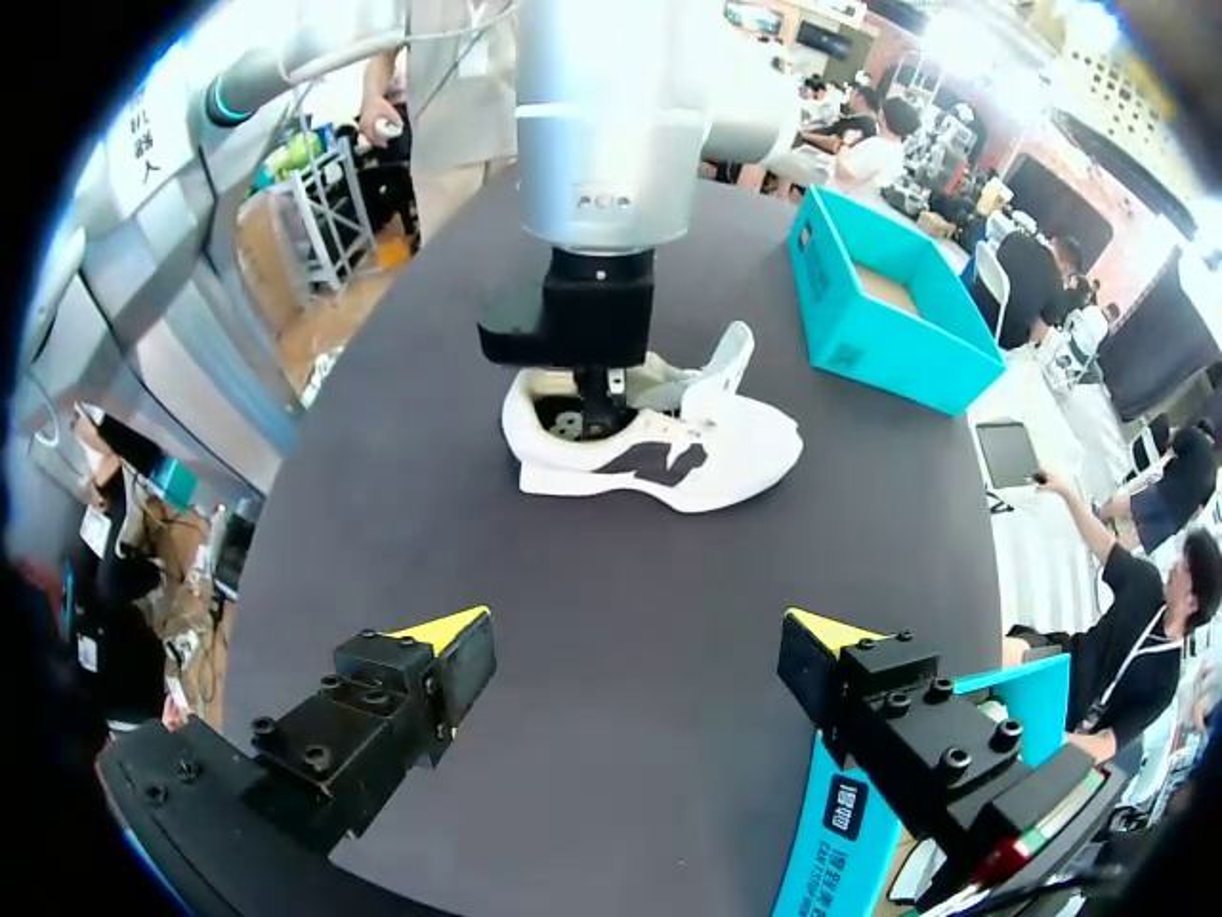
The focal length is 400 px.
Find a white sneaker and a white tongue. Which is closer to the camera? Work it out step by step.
White sneaker: pixel (701, 447), depth ≈ 34.4 cm
White tongue: pixel (715, 383), depth ≈ 29.6 cm
Compare the depths: 29.6 < 34.4
Closer to the camera: white tongue
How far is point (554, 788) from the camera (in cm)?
26.0
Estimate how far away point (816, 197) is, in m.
0.516
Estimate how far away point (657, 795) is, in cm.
26.6
